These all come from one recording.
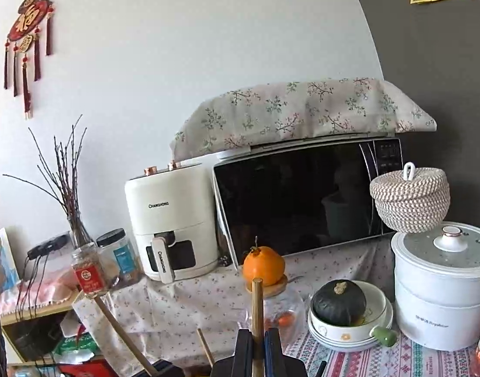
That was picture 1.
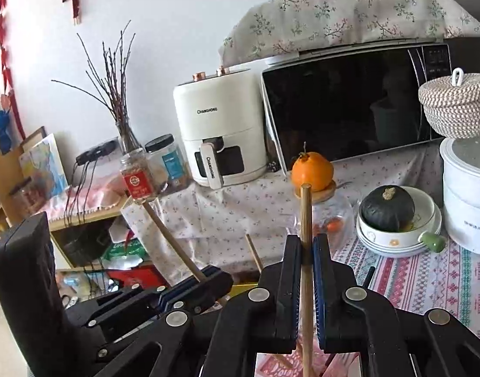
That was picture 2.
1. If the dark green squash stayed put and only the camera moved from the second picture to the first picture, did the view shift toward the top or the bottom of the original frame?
the top
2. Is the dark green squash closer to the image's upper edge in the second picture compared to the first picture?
yes
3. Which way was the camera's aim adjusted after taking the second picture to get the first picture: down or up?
up
